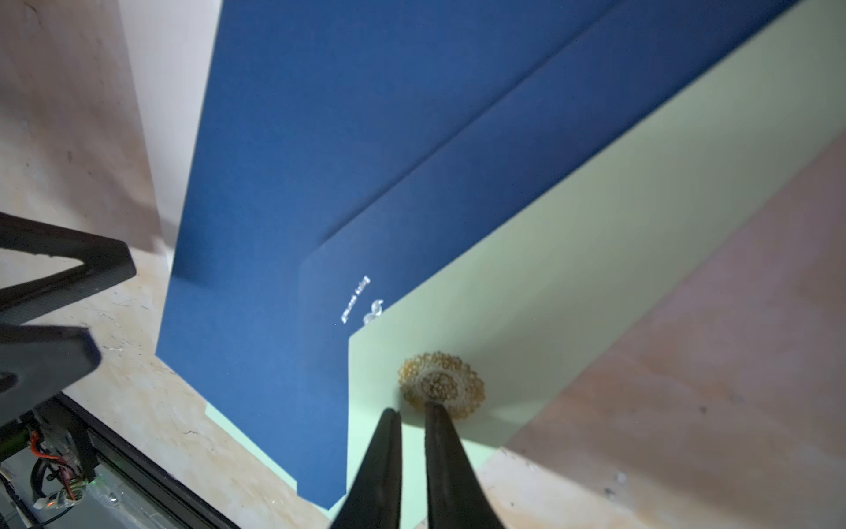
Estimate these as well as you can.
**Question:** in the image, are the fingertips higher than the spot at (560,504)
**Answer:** Yes.

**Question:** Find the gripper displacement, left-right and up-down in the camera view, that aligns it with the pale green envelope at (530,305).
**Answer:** Shift it 3.0 cm right and 4.2 cm up.

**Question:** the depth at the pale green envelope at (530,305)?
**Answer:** Close to 7.7 cm.

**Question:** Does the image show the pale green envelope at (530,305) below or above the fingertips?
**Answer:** In the image, the pale green envelope at (530,305) is above the fingertips.

